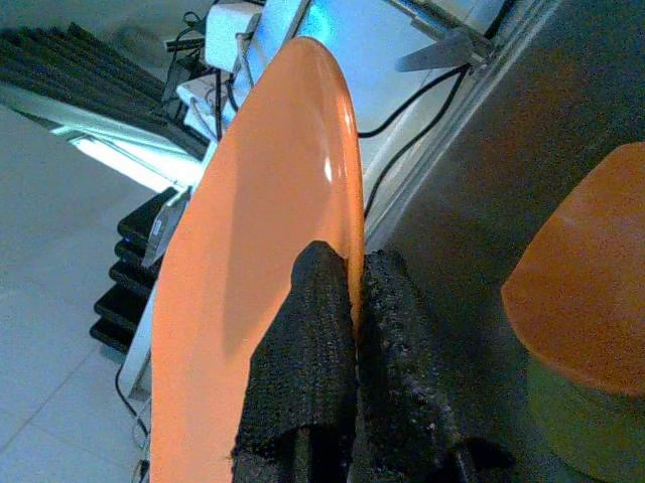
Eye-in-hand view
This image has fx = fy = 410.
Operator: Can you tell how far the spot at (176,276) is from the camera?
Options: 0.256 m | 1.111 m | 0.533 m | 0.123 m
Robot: 0.256 m
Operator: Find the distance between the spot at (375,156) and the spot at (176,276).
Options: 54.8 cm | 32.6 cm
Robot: 32.6 cm
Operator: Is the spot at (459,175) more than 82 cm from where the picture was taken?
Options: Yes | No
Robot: No
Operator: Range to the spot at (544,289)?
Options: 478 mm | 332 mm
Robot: 332 mm
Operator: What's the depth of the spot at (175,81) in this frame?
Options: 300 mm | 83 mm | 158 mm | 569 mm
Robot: 569 mm
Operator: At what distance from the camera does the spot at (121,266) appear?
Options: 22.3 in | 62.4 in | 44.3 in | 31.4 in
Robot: 31.4 in
